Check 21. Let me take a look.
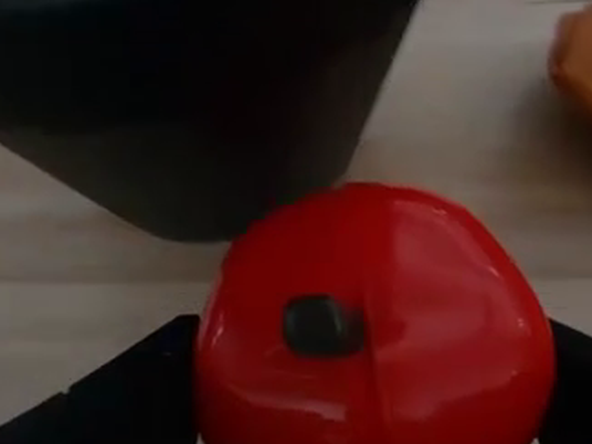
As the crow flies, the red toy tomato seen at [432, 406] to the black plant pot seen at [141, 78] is 5.4 centimetres.
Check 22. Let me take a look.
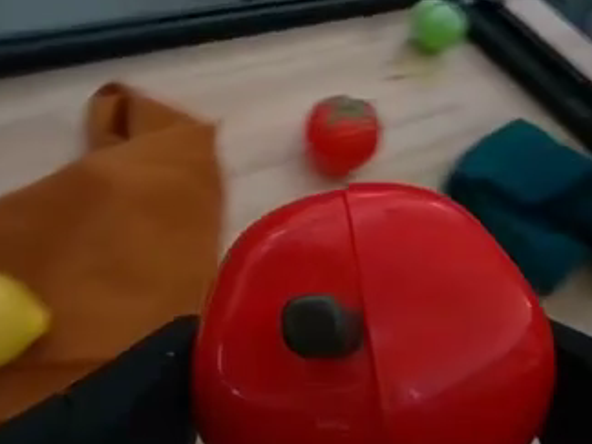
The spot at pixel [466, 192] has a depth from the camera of 39.6 centimetres.
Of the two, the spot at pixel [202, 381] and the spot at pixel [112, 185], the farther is the spot at pixel [112, 185].
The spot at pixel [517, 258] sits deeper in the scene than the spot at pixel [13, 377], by 13.1 centimetres.
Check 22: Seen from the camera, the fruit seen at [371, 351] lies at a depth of 8.0 centimetres.
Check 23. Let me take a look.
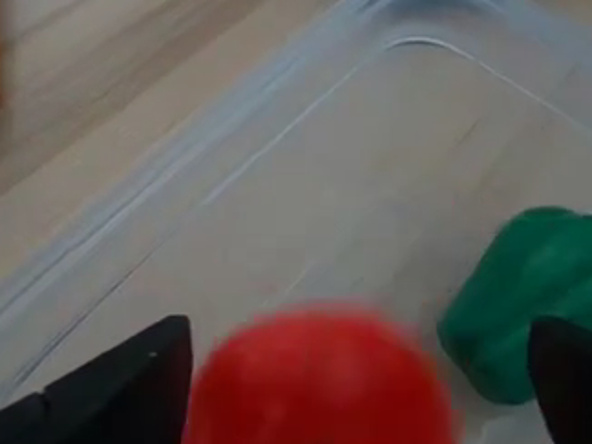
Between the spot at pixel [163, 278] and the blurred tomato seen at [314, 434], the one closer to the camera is the blurred tomato seen at [314, 434].
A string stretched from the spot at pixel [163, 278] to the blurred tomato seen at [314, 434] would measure 9.0 centimetres.
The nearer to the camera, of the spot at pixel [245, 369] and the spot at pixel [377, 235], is the spot at pixel [245, 369].
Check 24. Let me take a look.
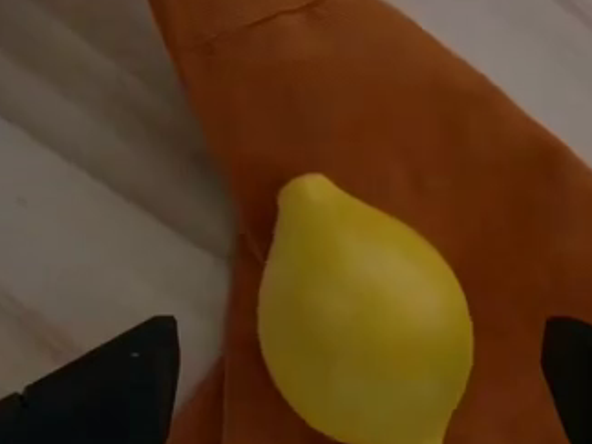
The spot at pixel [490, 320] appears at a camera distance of 13.8 centimetres.
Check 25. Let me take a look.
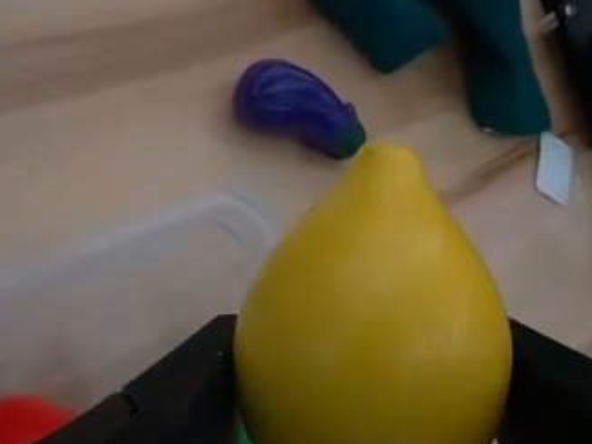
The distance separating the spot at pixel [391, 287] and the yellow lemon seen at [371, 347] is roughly 0.9 centimetres.
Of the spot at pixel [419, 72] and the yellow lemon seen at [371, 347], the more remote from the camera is the spot at pixel [419, 72].
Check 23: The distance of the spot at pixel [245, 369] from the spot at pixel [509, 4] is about 11.4 centimetres.
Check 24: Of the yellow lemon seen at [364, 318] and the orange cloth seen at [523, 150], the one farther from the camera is the orange cloth.
